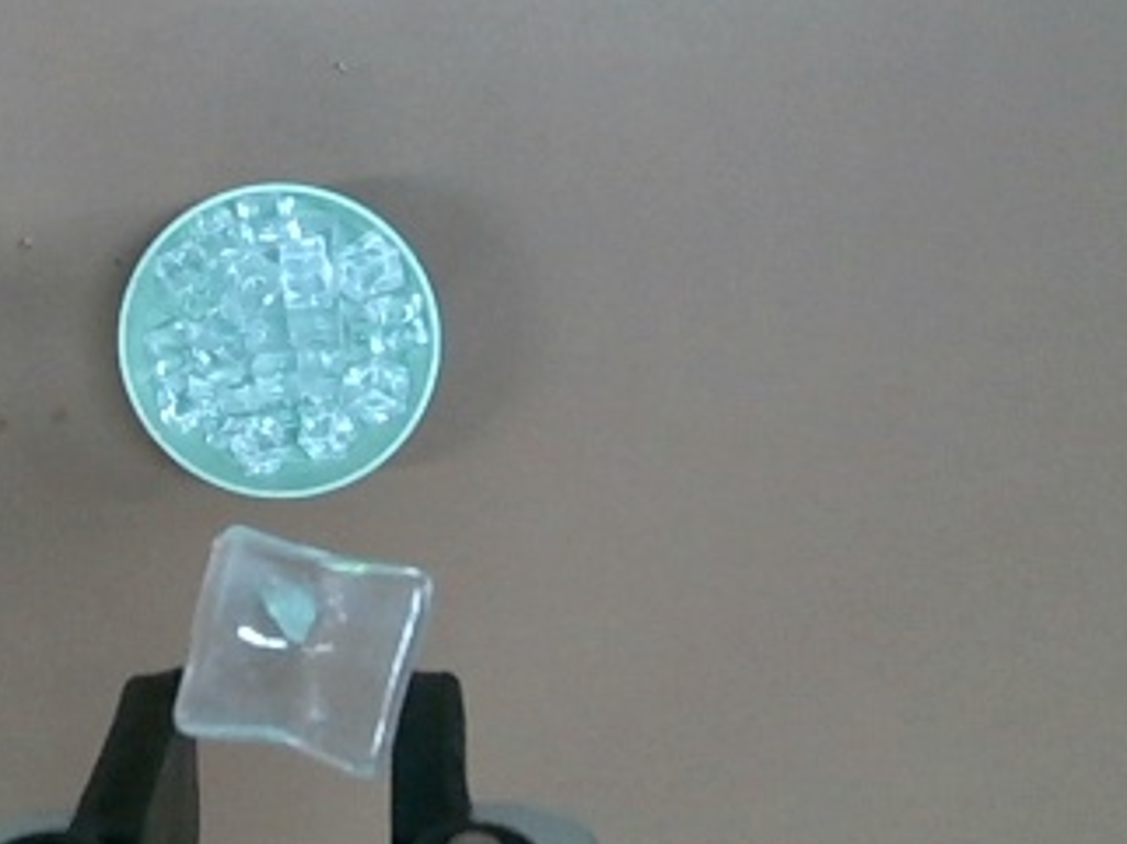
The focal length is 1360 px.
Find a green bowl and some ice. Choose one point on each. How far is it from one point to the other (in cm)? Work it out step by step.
Green bowl: at (166, 309), depth ≈ 57.5 cm
Ice: at (306, 635), depth ≈ 16.6 cm
Gap in the image plane ≈ 8.4 cm
Depth gap = 57.5 - 16.6 = 40.9 cm
Distance = √(gap in the image plane² + depth gap²) = √(8.4² + 40.9²) = 41.8 cm
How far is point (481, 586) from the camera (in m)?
0.642
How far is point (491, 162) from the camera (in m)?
0.609
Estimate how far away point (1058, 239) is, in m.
0.620
